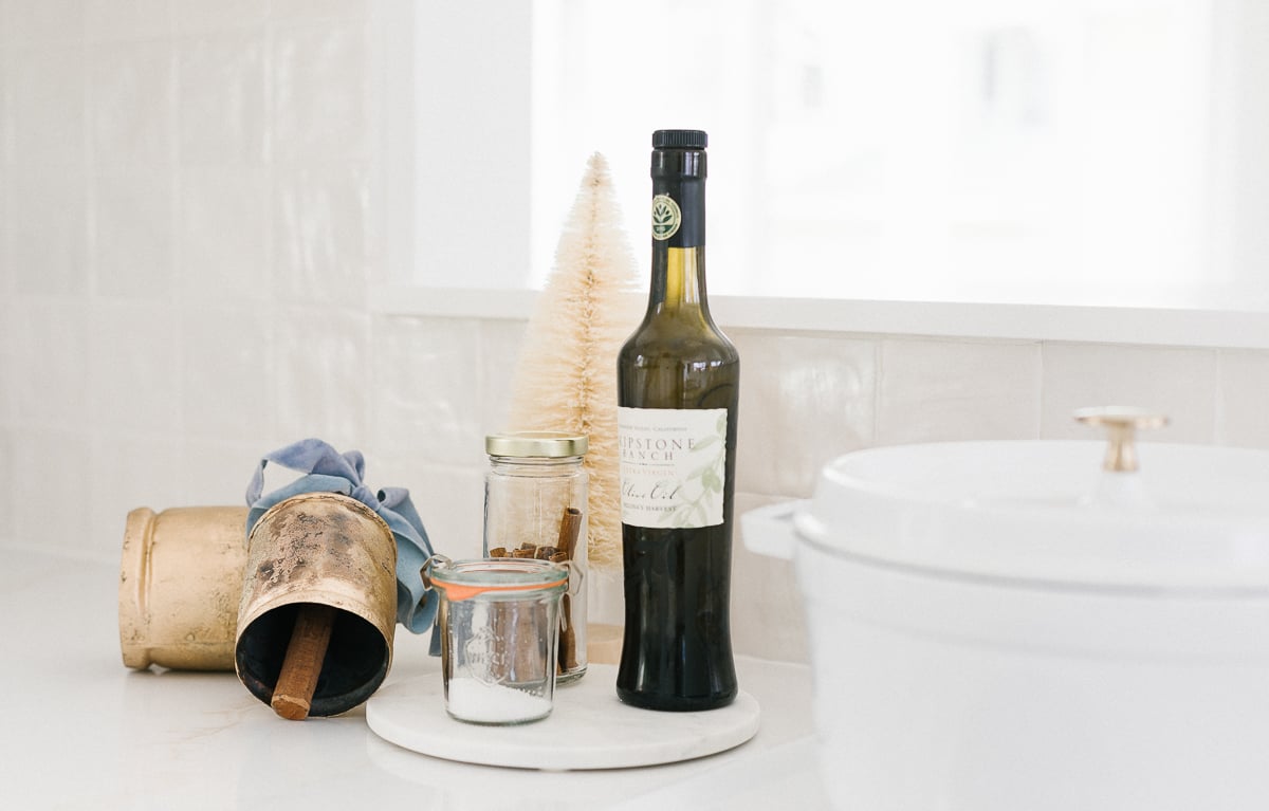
Checking the white marble round tray against the spot at pixel (449, 253), the farther from the camera turns out to be the spot at pixel (449, 253).
The segment joining the blue linen cloth @ (381, 500) and the glass jar with gold lid @ (544, 520) has a length of 15 centimeters.
The offset in depth of the blue linen cloth @ (381, 500) relative to the dark green glass bottle @ (678, 455) is 18 centimeters.
